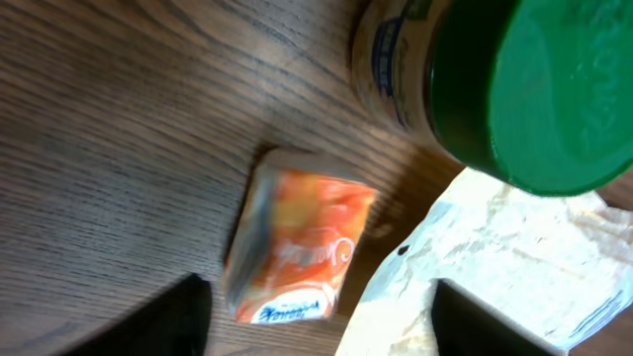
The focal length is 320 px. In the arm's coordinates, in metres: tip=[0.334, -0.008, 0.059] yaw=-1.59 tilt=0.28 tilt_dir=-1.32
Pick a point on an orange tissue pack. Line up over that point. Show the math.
Orange tissue pack: at (309, 201)
Where the gripper would land: (295, 243)
Offset right in the picture ≈ 0.006 m
Offset up in the picture ≈ 0.014 m
Picture right, in the arm's axes = (cos(yaw), sin(yaw)) = (cos(-1.59), sin(-1.59)) = (-0.019, -1.000)
Picture up, in the arm's axes = (-sin(yaw), cos(yaw)) = (1.000, -0.019)
Move = offset right × picture right + offset up × picture up = 0.006 × (-0.019, -1.000) + 0.014 × (1.000, -0.019) = (0.014, -0.006) m
New position = tip + move = (0.334, -0.008) + (0.014, -0.006) = (0.348, -0.014) m
Distance to move = √(0.014² + (-0.006)²) = 0.015 m
Lined up before the move (within 0.02 m)? 0.015 < 0.02, so yes
